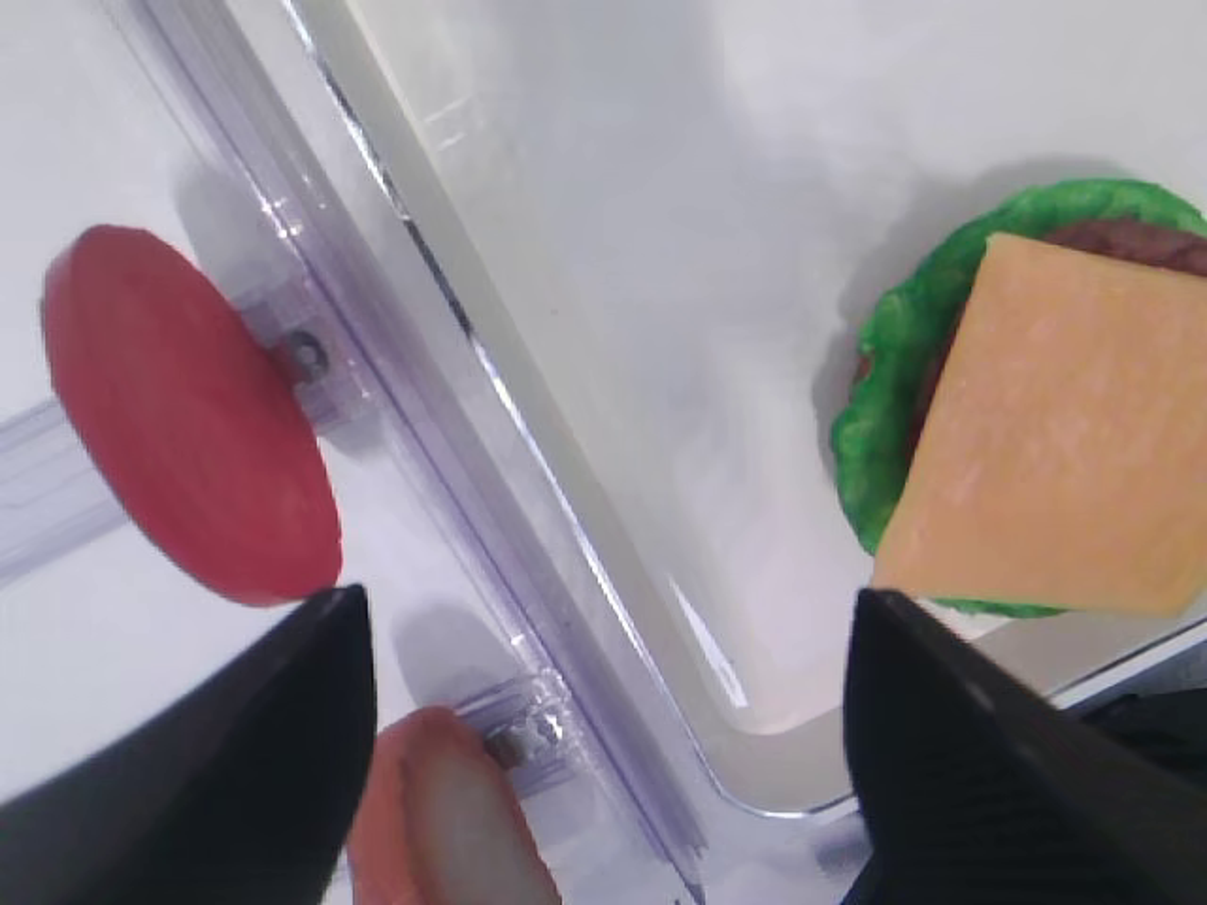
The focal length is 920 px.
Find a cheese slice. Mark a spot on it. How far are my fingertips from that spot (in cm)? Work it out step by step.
Where the fingertips would meet: at (613, 623), depth ≈ 12.1 cm
Cheese slice: at (1058, 481), depth ≈ 21.2 cm
Ahead = object depth − fingertip depth = 21.2 − 12.1 = 9.1 cm
Right of the fingertips ≈ 10.2 cm
Down from the fingertips ≈ -1.2 cm
Total distance = √(ahead² + right² + down²) = √(9.1² + 10.2² + (-1.2)²) = 13.7 cm
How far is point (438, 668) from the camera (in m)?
0.26
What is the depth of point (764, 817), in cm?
27.6
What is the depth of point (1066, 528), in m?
0.22
